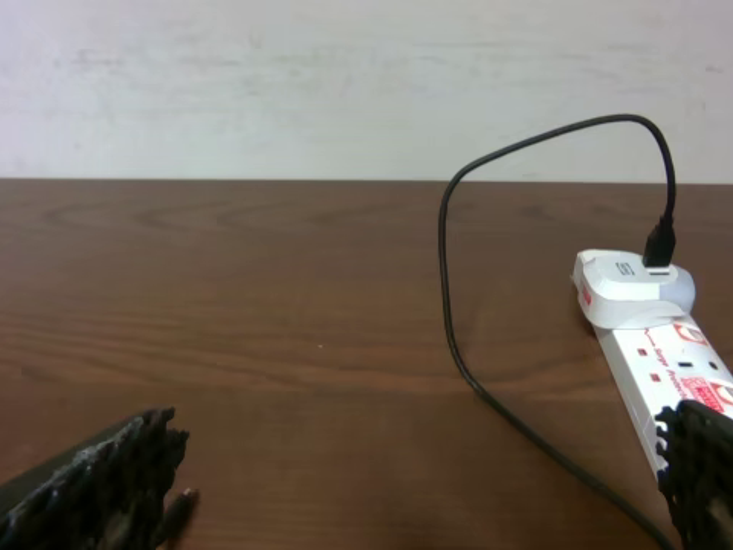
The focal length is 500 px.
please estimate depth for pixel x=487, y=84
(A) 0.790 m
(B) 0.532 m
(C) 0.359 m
B
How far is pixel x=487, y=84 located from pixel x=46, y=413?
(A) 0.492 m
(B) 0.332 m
A
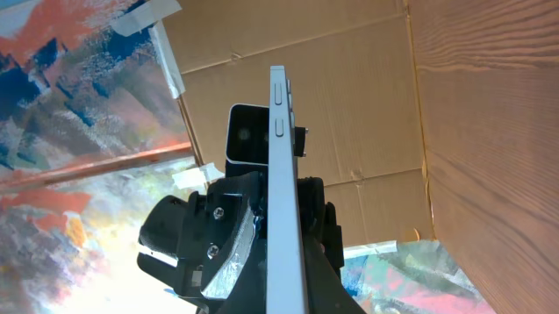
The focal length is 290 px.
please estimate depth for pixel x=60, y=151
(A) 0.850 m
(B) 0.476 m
A
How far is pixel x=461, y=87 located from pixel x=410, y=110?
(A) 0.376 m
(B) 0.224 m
B
